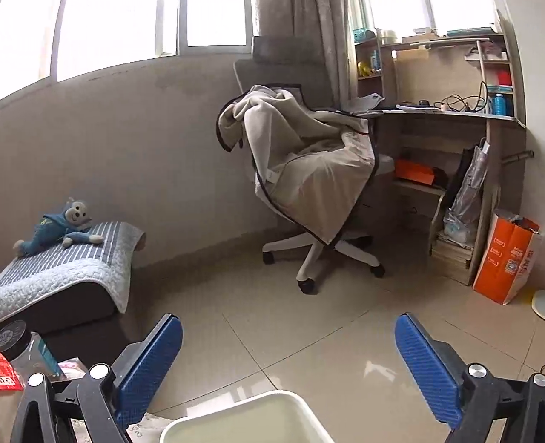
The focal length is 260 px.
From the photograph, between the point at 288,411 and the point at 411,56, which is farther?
the point at 411,56

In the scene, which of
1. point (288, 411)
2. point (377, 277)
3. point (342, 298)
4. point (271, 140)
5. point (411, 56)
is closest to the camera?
point (288, 411)

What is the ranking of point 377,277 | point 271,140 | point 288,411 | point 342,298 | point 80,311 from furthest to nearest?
point 377,277, point 342,298, point 271,140, point 80,311, point 288,411

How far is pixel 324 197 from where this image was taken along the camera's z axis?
79.4cm

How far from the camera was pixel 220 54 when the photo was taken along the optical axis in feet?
3.585

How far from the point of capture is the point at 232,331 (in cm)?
82.6

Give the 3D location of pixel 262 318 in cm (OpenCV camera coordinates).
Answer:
(-3.8, 33.8, 87.9)

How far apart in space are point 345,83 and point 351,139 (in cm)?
50.4

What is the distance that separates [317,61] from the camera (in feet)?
3.958

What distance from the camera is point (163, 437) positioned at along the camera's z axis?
0.247 meters

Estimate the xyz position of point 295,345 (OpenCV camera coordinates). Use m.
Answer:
(0.067, 0.379, 0.744)

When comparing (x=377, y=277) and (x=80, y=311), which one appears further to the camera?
(x=377, y=277)

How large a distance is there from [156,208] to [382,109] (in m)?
1.128

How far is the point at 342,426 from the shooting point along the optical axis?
46.2cm

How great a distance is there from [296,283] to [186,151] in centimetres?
77.0

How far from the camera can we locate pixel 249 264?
1261 millimetres

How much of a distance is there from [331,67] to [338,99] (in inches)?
7.08

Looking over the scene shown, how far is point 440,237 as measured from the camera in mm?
974

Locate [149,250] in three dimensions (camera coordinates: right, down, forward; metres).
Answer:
(-0.592, 0.129, 1.158)

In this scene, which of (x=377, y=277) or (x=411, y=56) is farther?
(x=411, y=56)

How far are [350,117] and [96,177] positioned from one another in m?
1.107

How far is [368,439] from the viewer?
41.1 cm

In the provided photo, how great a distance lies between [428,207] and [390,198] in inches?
10.38
